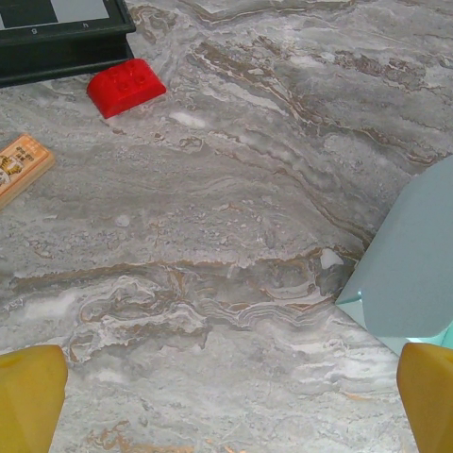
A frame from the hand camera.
Query: from the fingertips to the small printed wooden tile, what's the x, y, z offset in centimetres? axes are x right, y down, z forward.
Result: (-15.5, -8.4, 18.6)
